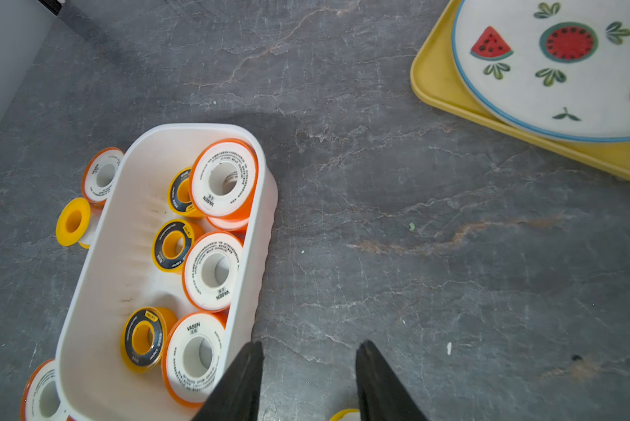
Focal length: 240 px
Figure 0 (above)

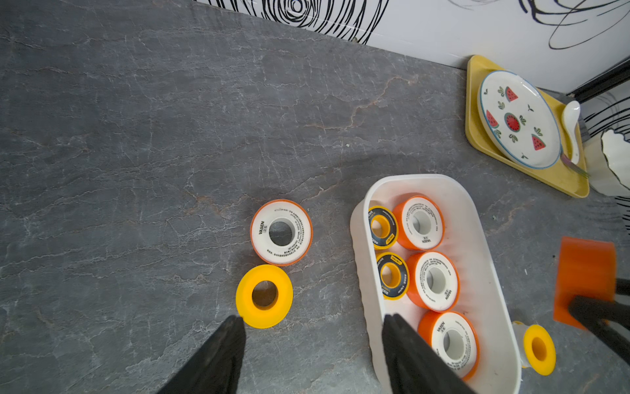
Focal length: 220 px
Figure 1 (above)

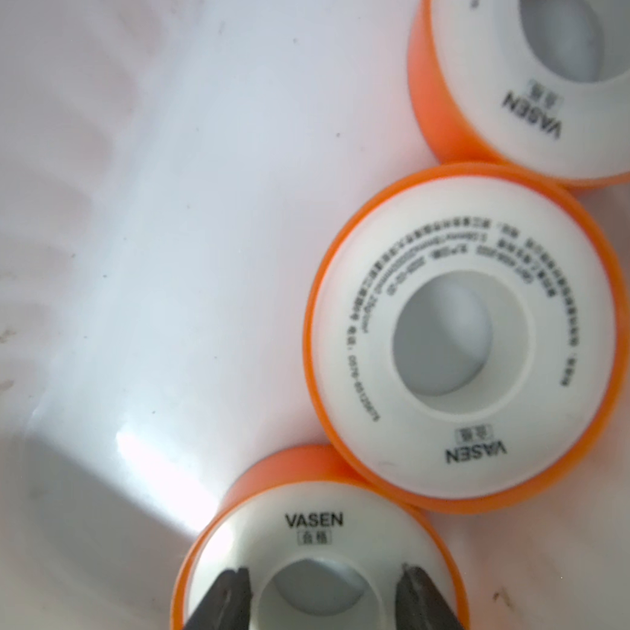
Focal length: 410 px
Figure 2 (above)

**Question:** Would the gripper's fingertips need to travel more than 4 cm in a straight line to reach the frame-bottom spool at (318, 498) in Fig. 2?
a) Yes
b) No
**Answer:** b

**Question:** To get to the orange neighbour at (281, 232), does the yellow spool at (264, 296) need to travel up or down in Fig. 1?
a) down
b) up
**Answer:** b

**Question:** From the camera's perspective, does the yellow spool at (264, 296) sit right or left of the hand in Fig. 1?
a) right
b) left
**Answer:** b

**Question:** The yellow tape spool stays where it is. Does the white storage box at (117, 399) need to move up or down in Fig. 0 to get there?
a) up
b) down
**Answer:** a

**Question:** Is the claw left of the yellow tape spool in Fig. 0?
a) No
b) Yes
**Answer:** a

